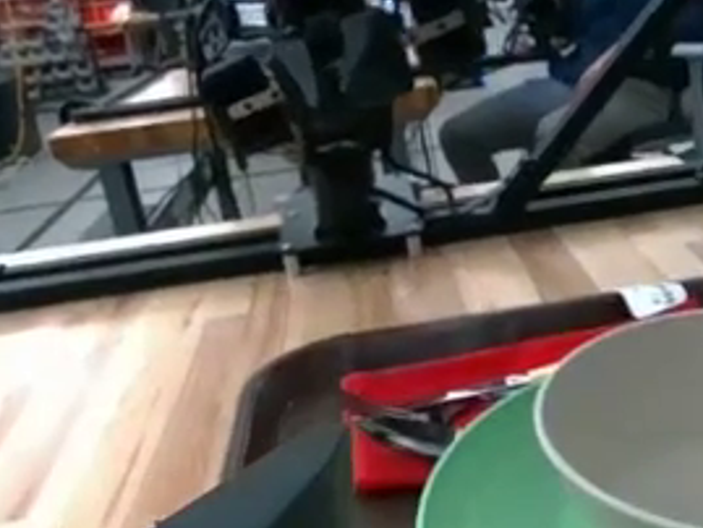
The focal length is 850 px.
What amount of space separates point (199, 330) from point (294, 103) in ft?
0.638

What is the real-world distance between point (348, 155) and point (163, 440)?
0.313m

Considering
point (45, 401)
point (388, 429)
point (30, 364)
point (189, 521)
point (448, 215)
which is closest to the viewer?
point (189, 521)

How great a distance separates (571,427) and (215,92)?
14.09 inches

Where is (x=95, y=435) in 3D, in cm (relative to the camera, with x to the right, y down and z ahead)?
(-15.2, 10.4, 53.4)

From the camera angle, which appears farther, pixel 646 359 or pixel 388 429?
pixel 388 429

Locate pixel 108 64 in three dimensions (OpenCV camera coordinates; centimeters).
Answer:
(-134.8, -112.7, 515.7)

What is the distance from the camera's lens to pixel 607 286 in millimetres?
603

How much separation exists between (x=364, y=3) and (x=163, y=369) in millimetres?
283

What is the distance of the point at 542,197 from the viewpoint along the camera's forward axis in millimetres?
775

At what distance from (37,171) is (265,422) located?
16.371ft

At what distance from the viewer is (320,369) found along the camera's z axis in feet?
1.763

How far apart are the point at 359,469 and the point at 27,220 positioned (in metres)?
4.116

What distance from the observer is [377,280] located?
702mm

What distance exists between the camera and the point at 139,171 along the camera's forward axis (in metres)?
2.208

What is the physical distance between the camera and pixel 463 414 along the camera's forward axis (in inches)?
17.80

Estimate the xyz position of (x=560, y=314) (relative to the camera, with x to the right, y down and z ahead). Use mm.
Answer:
(135, 33, 534)

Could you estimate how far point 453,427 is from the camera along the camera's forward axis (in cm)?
42.3

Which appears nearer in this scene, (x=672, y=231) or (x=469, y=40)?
(x=469, y=40)

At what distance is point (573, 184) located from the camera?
0.795 meters

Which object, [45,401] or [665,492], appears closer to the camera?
[665,492]

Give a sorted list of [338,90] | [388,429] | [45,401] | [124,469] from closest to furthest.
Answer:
[388,429] → [124,469] → [338,90] → [45,401]

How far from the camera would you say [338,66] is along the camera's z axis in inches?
22.37
